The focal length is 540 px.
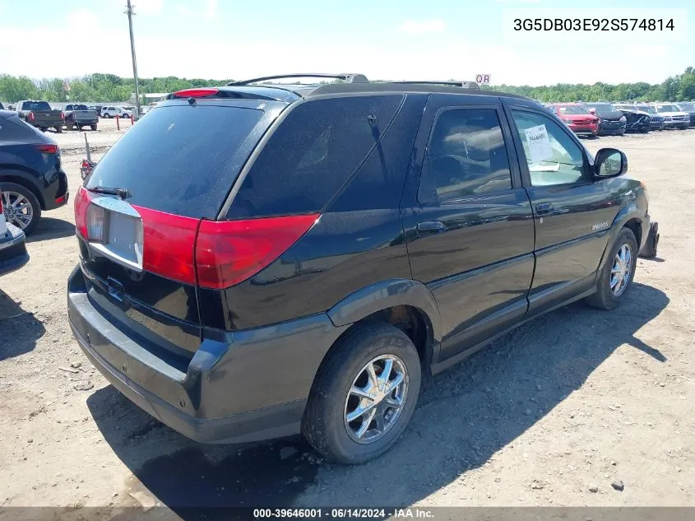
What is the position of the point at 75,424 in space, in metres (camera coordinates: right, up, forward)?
(-1.64, -0.98, 3.22)

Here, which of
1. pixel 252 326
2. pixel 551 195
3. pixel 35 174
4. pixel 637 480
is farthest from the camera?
pixel 35 174

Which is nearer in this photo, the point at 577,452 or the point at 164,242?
the point at 164,242

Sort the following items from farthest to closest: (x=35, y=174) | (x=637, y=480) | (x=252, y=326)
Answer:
(x=35, y=174)
(x=637, y=480)
(x=252, y=326)

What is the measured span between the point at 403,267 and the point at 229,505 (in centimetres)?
145

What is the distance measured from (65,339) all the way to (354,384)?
270 cm

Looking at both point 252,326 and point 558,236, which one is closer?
point 252,326

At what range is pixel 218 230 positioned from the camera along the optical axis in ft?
7.13

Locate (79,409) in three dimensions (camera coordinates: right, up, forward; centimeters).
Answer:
(-169, -94, 337)

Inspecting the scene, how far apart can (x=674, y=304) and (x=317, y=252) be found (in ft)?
14.2

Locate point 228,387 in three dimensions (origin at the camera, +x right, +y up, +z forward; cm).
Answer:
(-50, -53, 224)

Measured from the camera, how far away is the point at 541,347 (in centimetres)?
425

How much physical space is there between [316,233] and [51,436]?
2.07 m

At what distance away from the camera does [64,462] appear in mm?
2893

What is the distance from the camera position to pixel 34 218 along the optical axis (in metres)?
7.39

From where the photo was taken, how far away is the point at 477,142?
3340mm

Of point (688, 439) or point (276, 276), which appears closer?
point (276, 276)

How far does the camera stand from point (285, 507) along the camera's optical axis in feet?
8.52

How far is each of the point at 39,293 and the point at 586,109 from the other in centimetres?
2588

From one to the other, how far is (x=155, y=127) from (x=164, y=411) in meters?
1.51

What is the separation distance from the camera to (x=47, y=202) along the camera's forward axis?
24.5 ft

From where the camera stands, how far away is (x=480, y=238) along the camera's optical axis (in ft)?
10.6

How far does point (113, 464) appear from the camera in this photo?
9.45 feet
